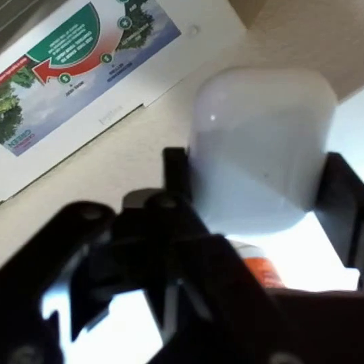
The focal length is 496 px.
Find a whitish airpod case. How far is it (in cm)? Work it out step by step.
Pixel: (261, 148)
Endpoints: (246, 236), (270, 69)
Size in pixels = √((270 - 246)² + (236 - 69)²) = 169 px
Real size ≈ 5.4 cm
Distance from the camera = focal length × real size / size in pixels = 496 × 5.4 / 169 = 15.8 cm
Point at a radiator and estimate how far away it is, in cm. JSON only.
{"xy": [114, 60], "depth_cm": 46.2}
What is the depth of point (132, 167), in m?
0.440
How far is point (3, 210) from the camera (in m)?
0.522
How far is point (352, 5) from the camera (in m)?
0.412
